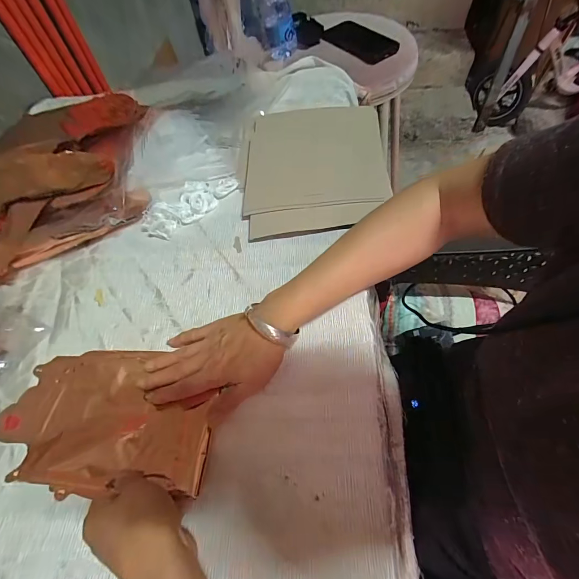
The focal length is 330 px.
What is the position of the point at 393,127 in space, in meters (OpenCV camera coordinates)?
(0.230, -0.356, 0.739)

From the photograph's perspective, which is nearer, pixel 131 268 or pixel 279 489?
pixel 279 489

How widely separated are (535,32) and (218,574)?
189.7cm

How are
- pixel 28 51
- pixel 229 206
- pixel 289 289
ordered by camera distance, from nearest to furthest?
pixel 289 289
pixel 229 206
pixel 28 51

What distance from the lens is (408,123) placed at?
5.125ft

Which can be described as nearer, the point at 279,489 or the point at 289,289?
the point at 279,489

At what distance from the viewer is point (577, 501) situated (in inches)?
7.89

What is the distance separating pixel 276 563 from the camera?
0.838ft

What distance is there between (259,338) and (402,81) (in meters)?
0.616

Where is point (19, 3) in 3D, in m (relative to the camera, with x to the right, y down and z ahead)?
(-0.507, -0.535, 0.671)

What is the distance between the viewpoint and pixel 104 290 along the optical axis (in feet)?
1.440

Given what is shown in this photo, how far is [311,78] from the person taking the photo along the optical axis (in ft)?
1.975

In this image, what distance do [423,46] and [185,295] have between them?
1676mm

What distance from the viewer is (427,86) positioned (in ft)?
5.022

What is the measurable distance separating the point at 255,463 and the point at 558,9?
195.9 centimetres

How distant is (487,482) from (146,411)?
35.8 cm

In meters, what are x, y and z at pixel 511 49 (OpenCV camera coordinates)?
(0.878, -0.946, 1.319)

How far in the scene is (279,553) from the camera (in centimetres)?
25.8

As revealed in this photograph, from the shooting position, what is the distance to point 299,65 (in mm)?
612

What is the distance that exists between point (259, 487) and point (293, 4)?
2015mm

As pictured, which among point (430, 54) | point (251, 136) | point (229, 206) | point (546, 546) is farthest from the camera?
point (430, 54)

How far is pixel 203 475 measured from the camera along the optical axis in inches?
11.62

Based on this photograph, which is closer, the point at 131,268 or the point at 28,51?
the point at 131,268
